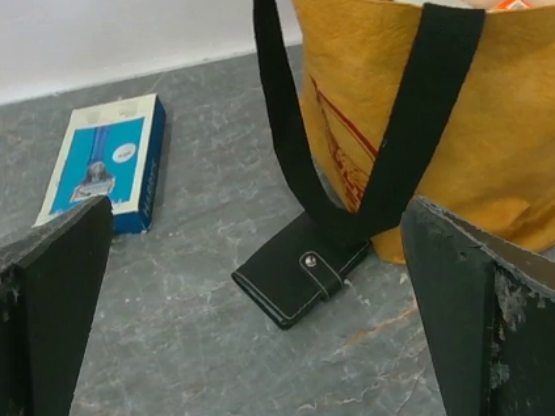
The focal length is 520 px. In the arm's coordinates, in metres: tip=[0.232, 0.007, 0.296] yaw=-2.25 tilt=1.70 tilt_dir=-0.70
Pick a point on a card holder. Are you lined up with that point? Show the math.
Card holder: at (303, 278)
Where the gripper would land, going straight down: below the picture
Error right in the picture: about -0.012 m
Error up in the picture: about 0.142 m
Picture right, in the arm's axes = (cos(yaw), sin(yaw)) = (cos(-2.25), sin(-2.25)) = (-0.628, -0.778)
Picture up, in the arm's axes = (-sin(yaw), cos(yaw)) = (0.778, -0.628)
Move = error right * picture right + error up * picture up = -0.012 * (-0.628, -0.778) + 0.142 * (0.778, -0.628) = (0.118, -0.080) m
New position = tip + move = (0.232, 0.007) + (0.118, -0.080) = (0.350, -0.073) m
Distance to move = sqrt(0.118^2 + (-0.080)^2) = 0.143 m
Lined up (within 0.02 m)? 0.143 >= 0.02, so no
